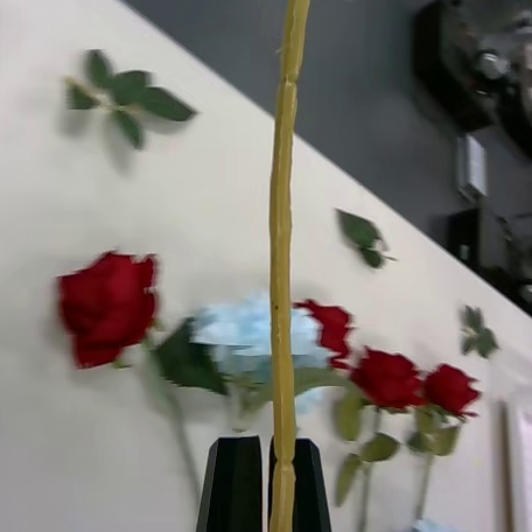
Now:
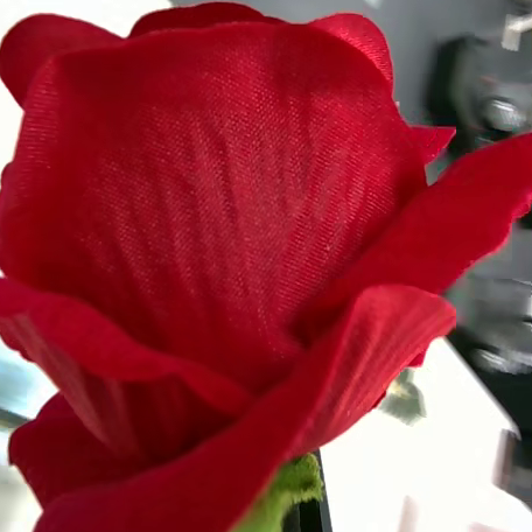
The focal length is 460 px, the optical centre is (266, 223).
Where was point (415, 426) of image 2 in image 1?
[494, 357]
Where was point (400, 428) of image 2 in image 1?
[484, 361]
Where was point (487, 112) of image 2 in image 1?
[479, 66]
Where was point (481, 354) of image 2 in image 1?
[526, 288]
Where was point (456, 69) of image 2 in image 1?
[440, 35]
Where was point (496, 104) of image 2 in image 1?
[485, 57]
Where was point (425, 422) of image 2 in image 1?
[500, 353]
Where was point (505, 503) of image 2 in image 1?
out of view
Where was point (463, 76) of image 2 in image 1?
[448, 39]
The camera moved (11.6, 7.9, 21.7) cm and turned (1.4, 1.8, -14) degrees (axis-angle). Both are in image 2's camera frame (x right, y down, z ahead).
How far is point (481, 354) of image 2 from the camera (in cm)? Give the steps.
Match in image 1: (526, 288)
Lens distortion: small
With the camera's turn undone = (526, 288) rotated by (-1.4, -1.8, 14) degrees = (484, 357)
Disparity in x = 484 - 481 = 3 px, too small to triangulate
Depth ~ 223.3 cm
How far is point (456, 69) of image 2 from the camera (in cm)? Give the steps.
Match in image 1: (440, 35)
Lens distortion: small
With the camera's turn undone = (440, 35) rotated by (-1.4, -1.8, 14) degrees = (460, 95)
Disparity in y = 95 - 69 = 26 px
Pixels from centre = 95 - 223 = -128 px
Depth = (focal length * move down - pixels from centre * move ahead) / disparity = (460 * 7.9 - (-128) * 21.7) / 26 = (3634 - (-2777.6)) / 26 = 6411.6 / 26 = 246.6 cm
